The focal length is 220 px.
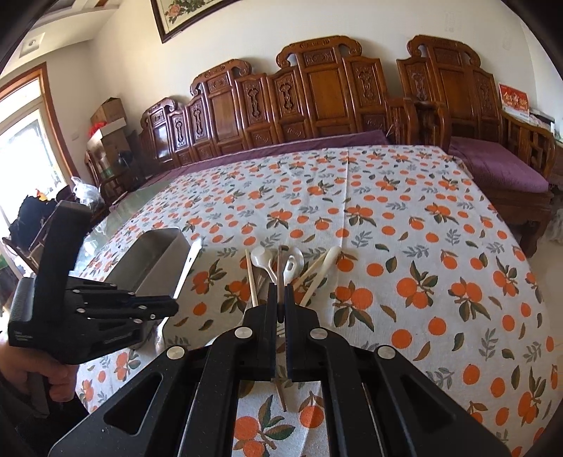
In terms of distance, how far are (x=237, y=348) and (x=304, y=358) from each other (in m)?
0.024

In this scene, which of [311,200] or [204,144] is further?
[204,144]

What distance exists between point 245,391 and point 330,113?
4.212 ft

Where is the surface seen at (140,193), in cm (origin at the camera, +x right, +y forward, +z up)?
(-68.0, 88.1, 21.5)

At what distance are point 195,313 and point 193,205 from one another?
0.352 metres

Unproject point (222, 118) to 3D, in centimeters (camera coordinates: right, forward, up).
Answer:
(-40.0, 130.3, 82.5)

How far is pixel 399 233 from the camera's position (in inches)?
10.65

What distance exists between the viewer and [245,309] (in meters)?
0.241

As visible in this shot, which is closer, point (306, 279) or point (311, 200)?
point (306, 279)

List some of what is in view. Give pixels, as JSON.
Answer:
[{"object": "dark chopstick", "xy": [280, 274]}]

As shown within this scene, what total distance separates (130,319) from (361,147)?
654 millimetres

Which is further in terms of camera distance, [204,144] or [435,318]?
[204,144]

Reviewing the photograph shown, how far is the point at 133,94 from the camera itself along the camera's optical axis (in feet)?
4.521

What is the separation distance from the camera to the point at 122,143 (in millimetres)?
1548

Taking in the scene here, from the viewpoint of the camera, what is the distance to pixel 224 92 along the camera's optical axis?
1.203 metres

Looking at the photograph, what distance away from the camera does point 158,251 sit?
38.4 cm

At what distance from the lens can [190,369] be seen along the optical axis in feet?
0.208

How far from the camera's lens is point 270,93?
1.124m
